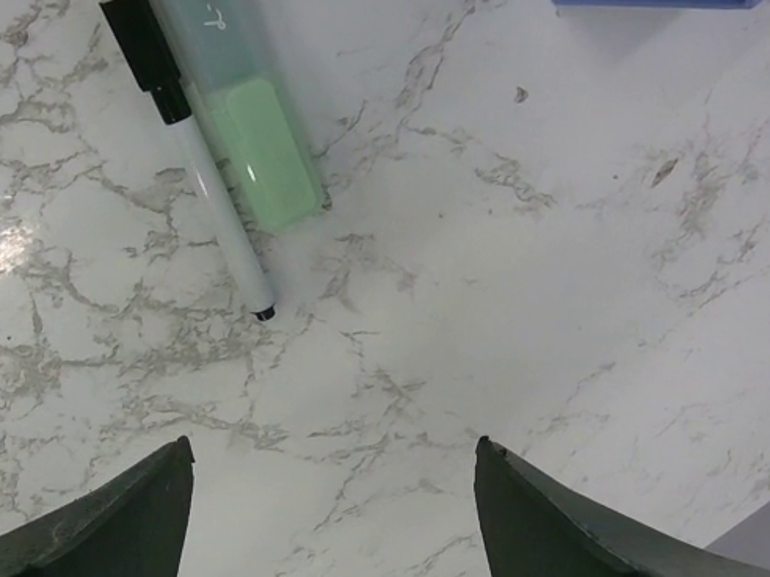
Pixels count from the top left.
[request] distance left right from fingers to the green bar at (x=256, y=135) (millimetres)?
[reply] Left by 22 millimetres.
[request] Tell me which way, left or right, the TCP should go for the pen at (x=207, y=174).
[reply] Left.
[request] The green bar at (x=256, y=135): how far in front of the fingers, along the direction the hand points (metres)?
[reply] 0.087 metres.
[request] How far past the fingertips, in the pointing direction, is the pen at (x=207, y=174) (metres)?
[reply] 0.089 metres.
